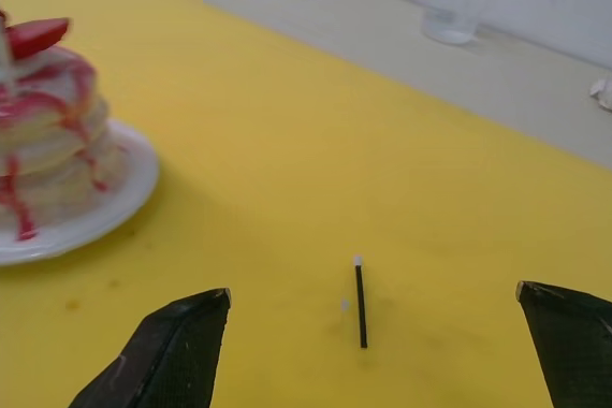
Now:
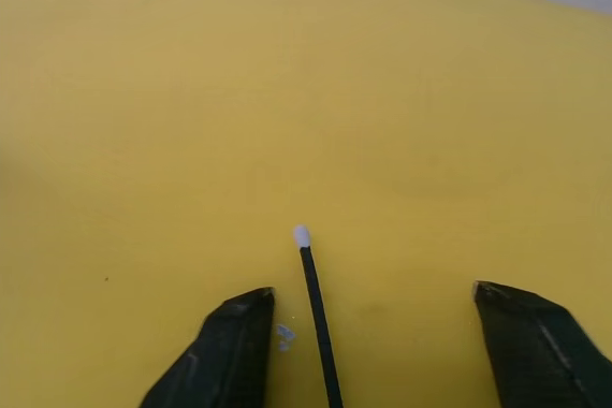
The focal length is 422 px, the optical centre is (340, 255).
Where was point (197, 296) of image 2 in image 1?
[308, 280]
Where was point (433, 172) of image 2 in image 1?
[436, 239]
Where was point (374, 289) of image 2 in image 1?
[394, 292]
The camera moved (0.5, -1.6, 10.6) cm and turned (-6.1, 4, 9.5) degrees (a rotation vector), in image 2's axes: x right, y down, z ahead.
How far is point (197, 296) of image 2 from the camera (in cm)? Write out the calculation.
Match in image 1: (308, 280)
Lens distortion: small
Corrected for the turn = (308, 280) rotated by (6.1, -4, -9.5) degrees = (279, 243)
Disparity in x = 279 − 197 = 82 px
Pixels from centre = 279 − 340 = -61 px
Depth = (focal length × move right − pixels from centre × move ahead) ÷ disparity = (422 × 0.5 − (-61) × 10.6) ÷ 82 = (211 − (-646.6)) ÷ 82 = 857.6 ÷ 82 = 10.5 cm
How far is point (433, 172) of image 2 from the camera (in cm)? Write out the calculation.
Match in image 1: (436, 239)
Lens distortion: small
Corrected for the turn = (436, 239) rotated by (6.1, -4, -9.5) degrees = (399, 181)
Disparity in x = 399 − 433 = -34 px
Pixels from centre = 399 − 340 = 59 px
Depth = (focal length × move right − pixels from centre × move ahead) ÷ disparity = (422 × 0.5 − 59 × 10.6) ÷ (-34) = (211 − 625.4) ÷ (-34) = -414.4 ÷ (-34) = 12.2 cm
